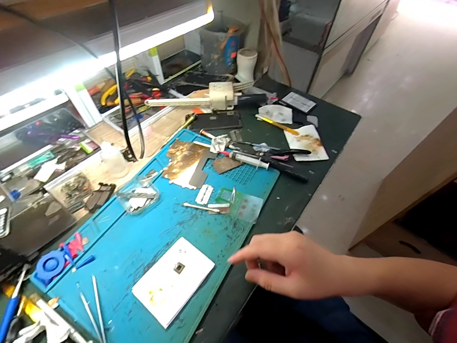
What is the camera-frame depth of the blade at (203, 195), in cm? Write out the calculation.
Edges: (208, 184), (199, 204)
Actual span parallel to the image plane: about 4.1 cm
Span in the image = sqrt((208 - 199)^2 + (204 - 184)^2) = 22 px
Focal length: about 220 px
Distance from the camera = focal length * actual span / span in the image = 220 * 4.1 / 22 = 41.0 cm
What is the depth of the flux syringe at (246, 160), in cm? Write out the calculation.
Edges: (219, 151), (268, 166)
Actual span parallel to the image plane: about 10.8 cm
Span in the image = sqrt((268 - 219)^2 + (166 - 151)^2) = 51 px
Distance from the camera = focal length * actual span / span in the image = 220 * 10.8 / 51 = 46.6 cm
